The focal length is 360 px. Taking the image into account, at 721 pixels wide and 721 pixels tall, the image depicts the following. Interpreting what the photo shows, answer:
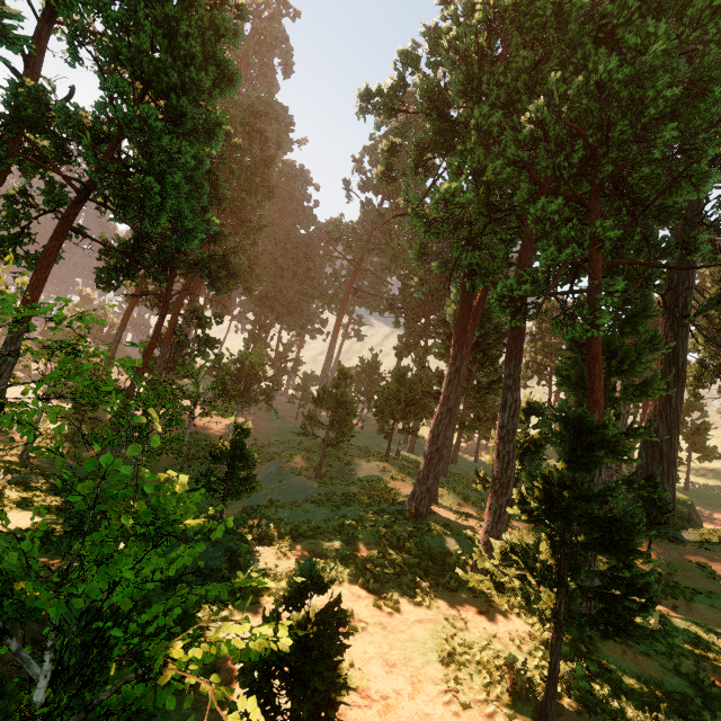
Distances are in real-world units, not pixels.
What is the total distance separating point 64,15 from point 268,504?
2268 cm

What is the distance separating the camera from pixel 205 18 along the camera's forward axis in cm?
1502

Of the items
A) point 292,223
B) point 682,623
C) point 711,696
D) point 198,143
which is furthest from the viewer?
point 292,223

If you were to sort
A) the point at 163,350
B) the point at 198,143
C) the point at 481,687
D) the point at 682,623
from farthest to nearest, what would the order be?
the point at 163,350, the point at 198,143, the point at 682,623, the point at 481,687

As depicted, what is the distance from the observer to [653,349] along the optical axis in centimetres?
1639

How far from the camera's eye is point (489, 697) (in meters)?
7.46

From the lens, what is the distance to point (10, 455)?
19.8 meters

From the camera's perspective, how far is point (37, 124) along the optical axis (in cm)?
1426

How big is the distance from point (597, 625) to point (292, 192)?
5678 cm

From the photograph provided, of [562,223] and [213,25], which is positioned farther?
[213,25]

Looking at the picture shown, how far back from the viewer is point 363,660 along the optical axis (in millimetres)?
7957

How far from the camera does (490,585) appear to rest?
26.2 ft

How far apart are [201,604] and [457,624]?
6587 mm

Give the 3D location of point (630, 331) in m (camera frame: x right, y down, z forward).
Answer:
(13.25, -1.41, 17.70)

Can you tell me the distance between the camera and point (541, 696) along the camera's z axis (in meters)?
7.70

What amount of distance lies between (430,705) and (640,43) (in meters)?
18.6

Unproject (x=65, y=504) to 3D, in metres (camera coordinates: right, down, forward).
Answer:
(-11.66, 5.69, 14.27)

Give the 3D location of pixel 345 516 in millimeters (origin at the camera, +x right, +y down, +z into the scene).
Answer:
(-707, 7250, 16750)

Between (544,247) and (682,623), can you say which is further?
(682,623)

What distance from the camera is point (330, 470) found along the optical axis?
2881cm

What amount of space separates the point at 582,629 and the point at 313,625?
5354 mm

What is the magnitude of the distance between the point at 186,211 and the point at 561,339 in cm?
5514

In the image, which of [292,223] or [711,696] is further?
[292,223]
